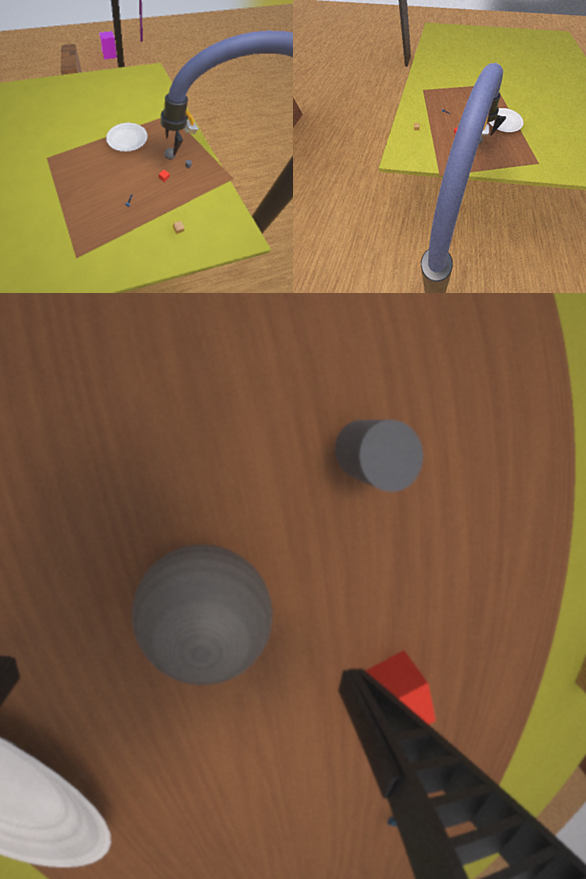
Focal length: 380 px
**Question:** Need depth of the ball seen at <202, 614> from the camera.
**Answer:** ~0.091 m.

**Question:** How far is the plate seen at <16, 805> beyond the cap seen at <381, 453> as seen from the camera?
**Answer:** ~0.061 m.

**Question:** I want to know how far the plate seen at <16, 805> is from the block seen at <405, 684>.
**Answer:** ~0.236 m.

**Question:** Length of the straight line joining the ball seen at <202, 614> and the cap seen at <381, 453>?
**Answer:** ~0.066 m.

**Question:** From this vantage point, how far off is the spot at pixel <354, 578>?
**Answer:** ~0.142 m.

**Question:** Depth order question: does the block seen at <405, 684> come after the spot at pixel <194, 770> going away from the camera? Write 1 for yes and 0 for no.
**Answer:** 0

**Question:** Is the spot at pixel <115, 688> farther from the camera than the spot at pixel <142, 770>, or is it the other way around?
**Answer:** The spot at pixel <142, 770>.

